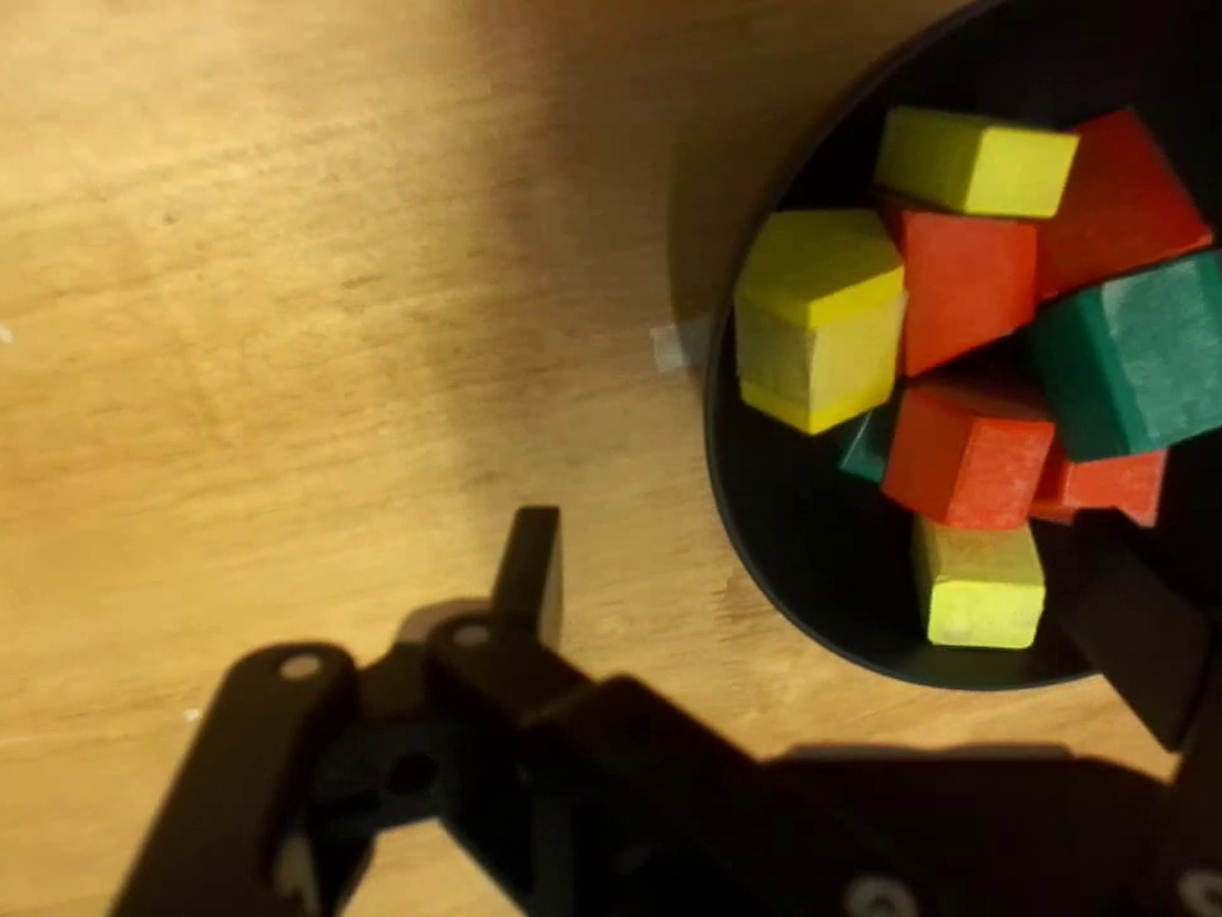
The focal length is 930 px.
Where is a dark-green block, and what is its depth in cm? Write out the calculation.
Location: (1185, 345)
Opposite edges: (1117, 278), (1172, 445)
Size in pixels = sqrt((1172 - 1117)^2 + (445 - 278)^2) = 176 px
Actual size ≈ 4.1 cm
Distance from the camera = focal length * actual size / size in pixels = 930 * 4.1 / 176 = 21.7 cm
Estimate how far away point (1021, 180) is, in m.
0.207
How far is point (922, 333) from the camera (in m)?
0.224
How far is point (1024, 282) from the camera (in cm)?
21.9
